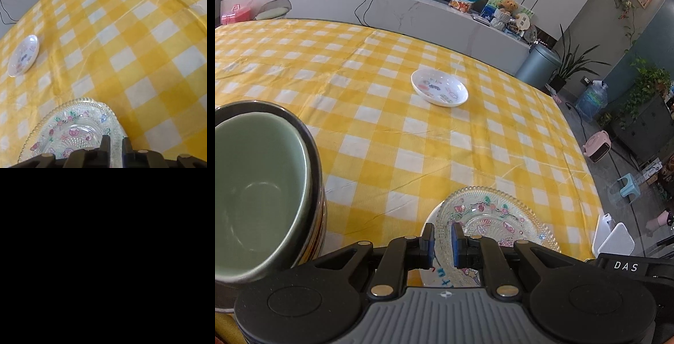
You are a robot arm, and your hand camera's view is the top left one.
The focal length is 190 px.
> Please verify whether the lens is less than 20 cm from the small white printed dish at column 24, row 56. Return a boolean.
False
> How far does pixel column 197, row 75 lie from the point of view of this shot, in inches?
7.1 in
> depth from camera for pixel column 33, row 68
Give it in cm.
34.7 cm
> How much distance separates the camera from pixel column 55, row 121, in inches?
8.2 in
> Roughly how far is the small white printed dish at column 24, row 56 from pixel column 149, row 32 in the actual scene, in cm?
27.1 cm
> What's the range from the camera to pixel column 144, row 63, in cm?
22.2 cm
